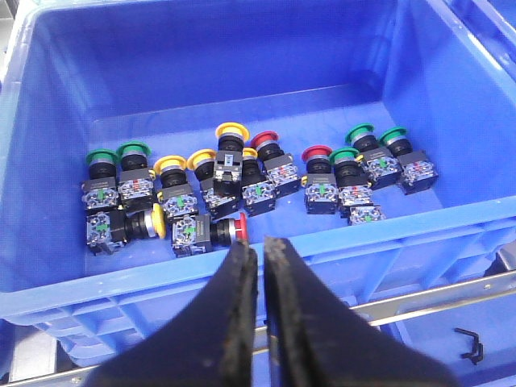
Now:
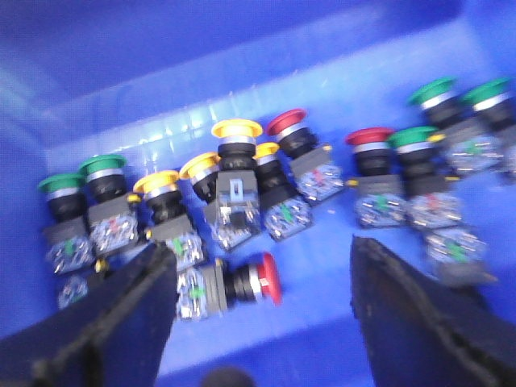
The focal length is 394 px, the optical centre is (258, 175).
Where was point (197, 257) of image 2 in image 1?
[192, 210]
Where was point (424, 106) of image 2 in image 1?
[353, 140]
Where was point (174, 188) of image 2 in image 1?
[182, 169]
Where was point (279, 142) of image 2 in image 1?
[258, 151]
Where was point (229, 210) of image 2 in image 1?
[222, 172]
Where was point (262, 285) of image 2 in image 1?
[237, 230]
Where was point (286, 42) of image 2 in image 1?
[269, 102]
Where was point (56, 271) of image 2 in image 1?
[88, 207]
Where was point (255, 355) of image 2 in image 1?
hidden
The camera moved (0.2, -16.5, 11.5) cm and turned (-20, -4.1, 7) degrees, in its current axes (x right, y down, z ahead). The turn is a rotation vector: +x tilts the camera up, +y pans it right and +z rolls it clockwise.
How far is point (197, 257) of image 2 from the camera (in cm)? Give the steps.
Same point in image 1: (192, 210)
Lens distortion: small
Corrected for the turn = (192, 210) rotated by (20, 4.1, -7) degrees = (216, 77)
Shift in y = 77 - 257 = -180 px
Pixels from centre = 77 - 175 = -98 px
Depth = (focal length * move down - pixels from centre * move ahead) / shift = (394 * (-16.5) - (-98) * 11.5) / (-180) = (-6501 - (-1127)) / (-180) = -5374 / (-180) = 29.9 cm
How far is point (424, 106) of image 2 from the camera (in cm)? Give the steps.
Same point in image 1: (353, 140)
Lens distortion: small
Corrected for the turn = (353, 140) rotated by (20, 4.1, -7) degrees = (381, -27)
Shift in y = -27 - 106 = -133 px
Pixels from centre = -27 - 175 = -202 px
Depth = (focal length * move down - pixels from centre * move ahead) / shift = (394 * (-16.5) - (-202) * 11.5) / (-133) = (-6501 - (-2323)) / (-133) = -4178 / (-133) = 31.4 cm
